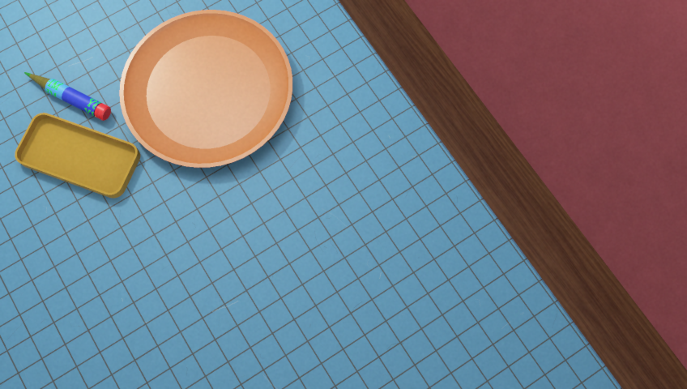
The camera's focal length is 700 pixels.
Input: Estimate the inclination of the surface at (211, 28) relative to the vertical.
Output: around 65°
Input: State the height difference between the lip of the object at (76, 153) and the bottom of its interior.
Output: around 0.8 cm
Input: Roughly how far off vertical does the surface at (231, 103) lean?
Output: around 90°
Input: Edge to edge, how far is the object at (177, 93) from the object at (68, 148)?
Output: around 0.6 cm
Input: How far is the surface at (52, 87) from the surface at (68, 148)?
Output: around 5.8 cm
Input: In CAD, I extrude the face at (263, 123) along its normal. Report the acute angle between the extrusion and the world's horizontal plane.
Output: around 66°
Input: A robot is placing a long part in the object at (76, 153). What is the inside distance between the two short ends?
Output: around 9.9 cm
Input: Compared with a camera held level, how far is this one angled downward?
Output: around 73°
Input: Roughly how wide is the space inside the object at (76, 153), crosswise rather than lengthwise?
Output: around 4.7 cm
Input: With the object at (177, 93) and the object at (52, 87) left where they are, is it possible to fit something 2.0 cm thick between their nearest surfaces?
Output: no
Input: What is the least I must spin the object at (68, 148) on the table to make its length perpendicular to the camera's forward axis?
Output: around 20°
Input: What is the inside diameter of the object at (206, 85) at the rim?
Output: around 14.9 cm
